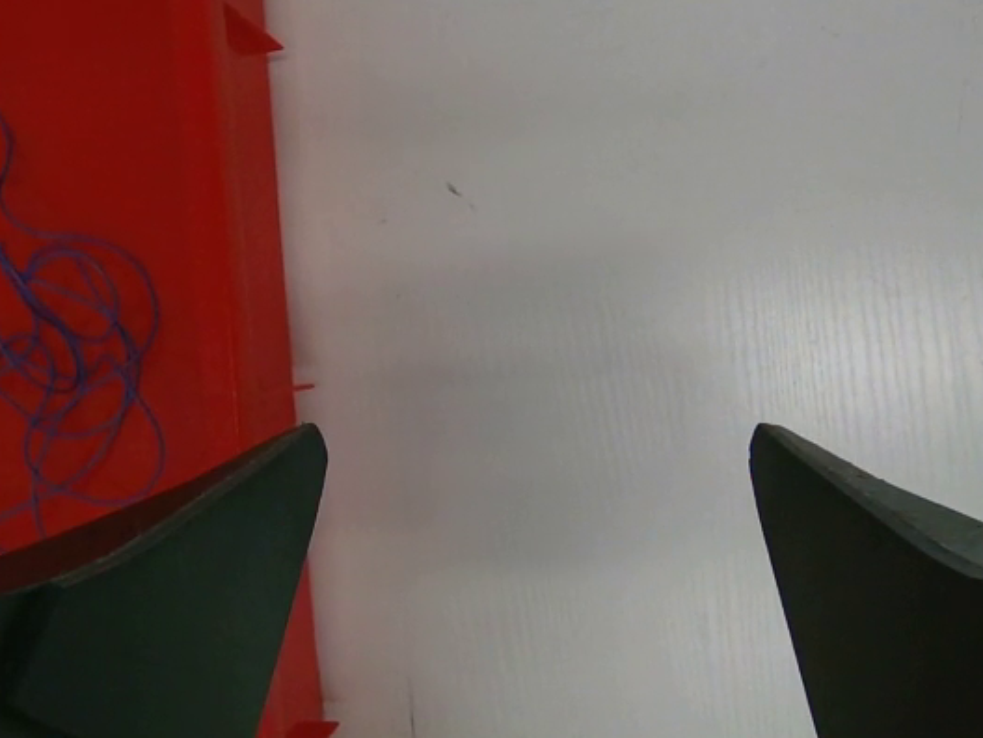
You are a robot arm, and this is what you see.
The red tray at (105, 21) sits 31.8 centimeters from the gripper's fingertips.
